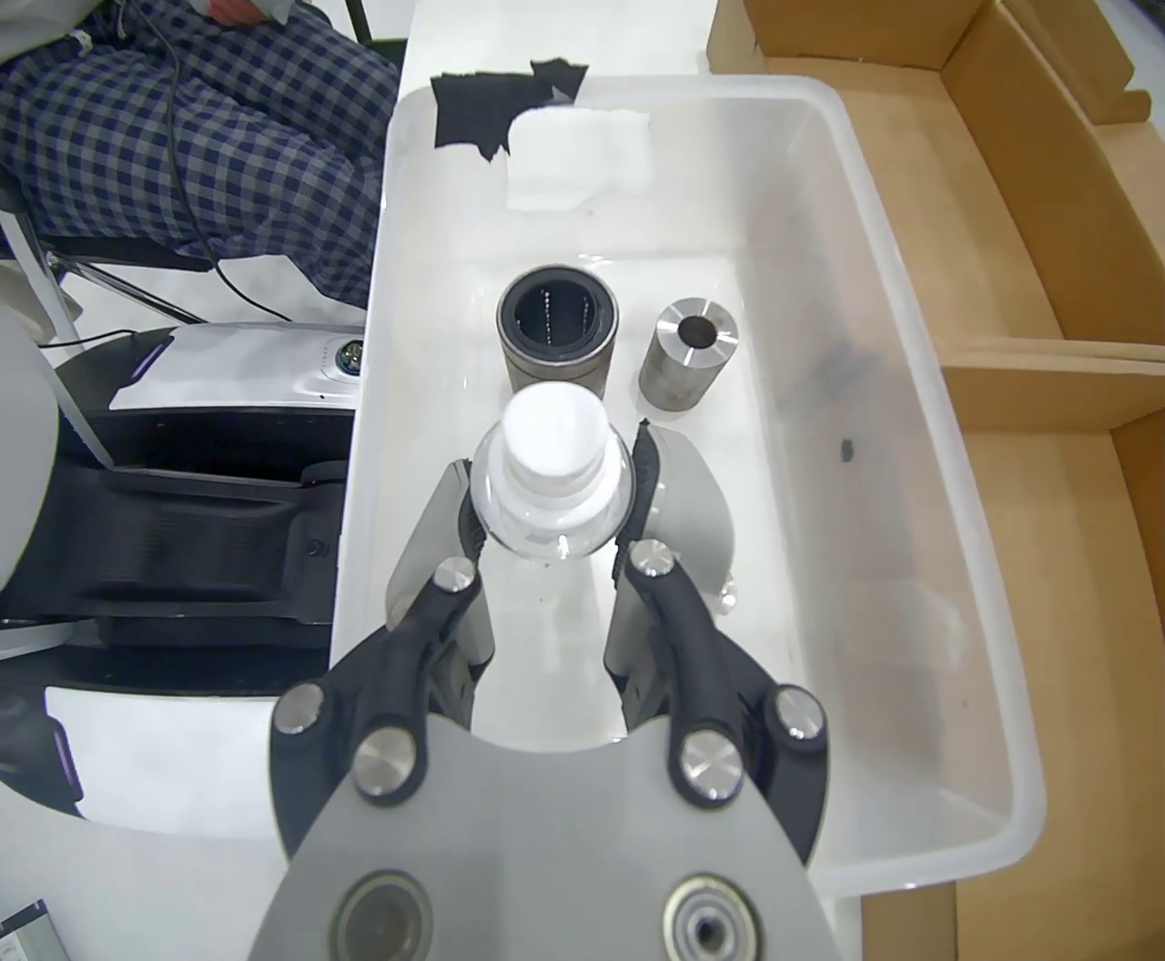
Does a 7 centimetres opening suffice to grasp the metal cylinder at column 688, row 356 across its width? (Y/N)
Y

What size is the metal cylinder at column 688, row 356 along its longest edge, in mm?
~61 millimetres

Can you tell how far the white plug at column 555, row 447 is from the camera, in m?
~0.086 metres

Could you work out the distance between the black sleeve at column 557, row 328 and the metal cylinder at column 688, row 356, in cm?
~6.4 centimetres

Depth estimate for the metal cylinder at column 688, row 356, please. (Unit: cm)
~19.7 centimetres

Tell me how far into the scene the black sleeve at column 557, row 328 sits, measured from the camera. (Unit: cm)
~21.2 centimetres

